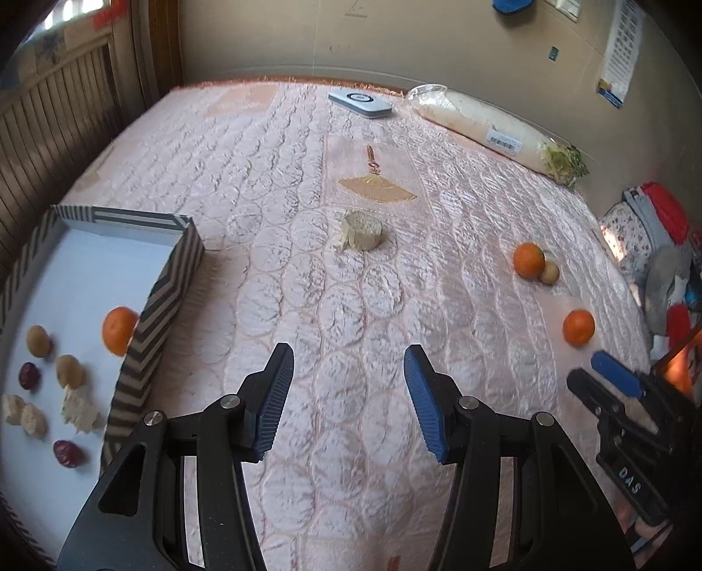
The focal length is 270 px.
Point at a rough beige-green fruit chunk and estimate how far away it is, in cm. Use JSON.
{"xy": [362, 230], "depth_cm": 19.4}
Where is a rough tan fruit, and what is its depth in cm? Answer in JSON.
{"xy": [549, 276], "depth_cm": 20.7}
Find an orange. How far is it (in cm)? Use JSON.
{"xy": [120, 322], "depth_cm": 12.0}
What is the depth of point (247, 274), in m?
0.18
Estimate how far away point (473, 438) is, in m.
0.06
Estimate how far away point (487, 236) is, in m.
0.24
